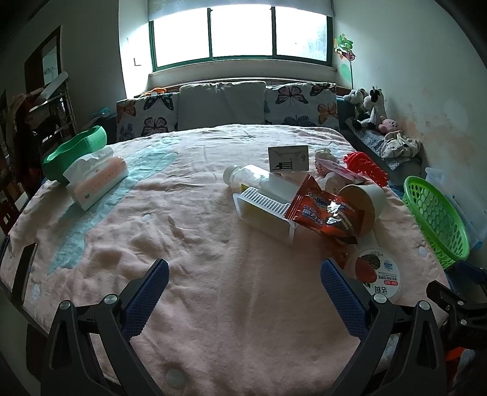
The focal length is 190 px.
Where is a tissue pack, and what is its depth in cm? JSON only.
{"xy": [97, 180], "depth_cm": 32.6}
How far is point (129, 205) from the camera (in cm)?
31.8
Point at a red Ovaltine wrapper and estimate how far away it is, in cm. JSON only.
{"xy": [326, 210], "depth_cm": 22.0}
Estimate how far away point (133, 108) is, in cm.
101.0
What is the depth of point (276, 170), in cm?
28.9
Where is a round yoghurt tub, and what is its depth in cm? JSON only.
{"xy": [377, 274], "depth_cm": 17.5}
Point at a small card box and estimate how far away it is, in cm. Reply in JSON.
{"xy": [288, 159], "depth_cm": 28.3}
